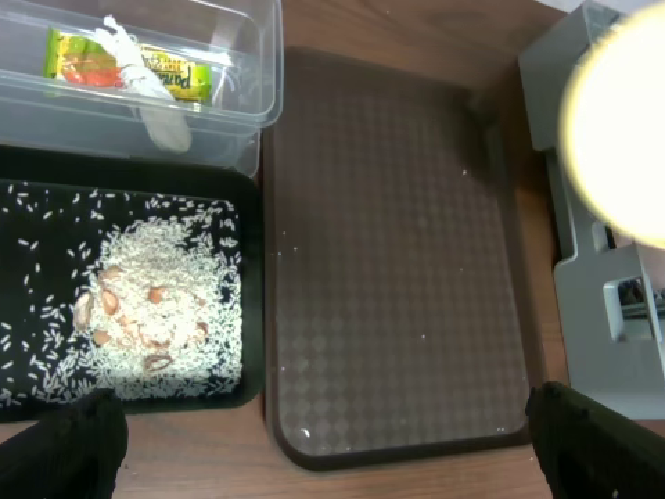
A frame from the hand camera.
Q1. Is the spot at pixel x=50, y=250 nearer the camera than the spot at pixel x=498, y=276 is? Reply YES or NO.
A1. YES

Q2. Is the spot at pixel x=140, y=355 nearer the camera than the spot at pixel x=639, y=377 is? Reply YES or NO.
A2. YES

Q3. Is the spot at pixel x=522, y=398 nearer the camera than the spot at pixel x=110, y=90 is? Reply YES or NO.
A3. NO

Q4. If I'm looking through this camera, how far away is the spot at pixel x=3, y=215? In centimeters, please.
A4. 32.7 centimeters, roughly.

Q5. How far is the spot at pixel x=522, y=398 to the spot at pixel x=639, y=377? In centimeters, please.
A5. roughly 10.8 centimeters

